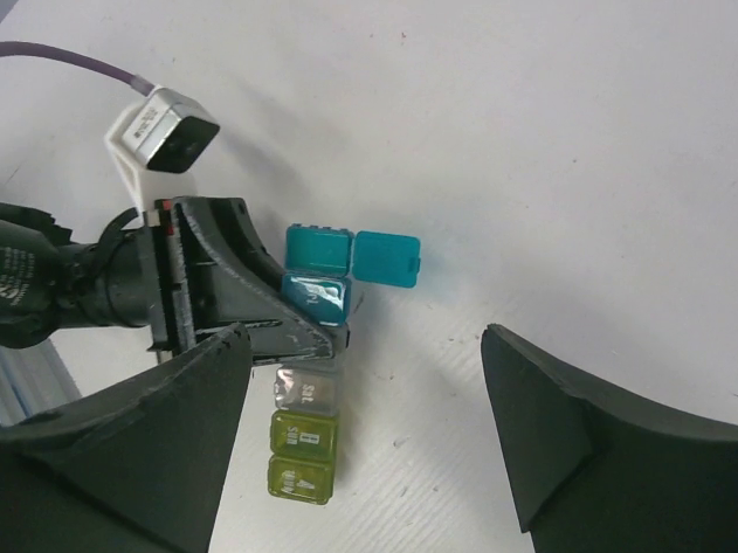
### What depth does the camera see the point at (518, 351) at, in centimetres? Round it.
about 12cm

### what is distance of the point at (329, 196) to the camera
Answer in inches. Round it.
about 14in

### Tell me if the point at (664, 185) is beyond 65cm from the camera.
no

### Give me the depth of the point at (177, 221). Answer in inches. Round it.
about 10in

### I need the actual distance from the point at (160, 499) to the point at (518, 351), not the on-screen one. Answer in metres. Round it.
about 0.09m

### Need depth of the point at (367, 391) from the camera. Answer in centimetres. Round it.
about 31cm

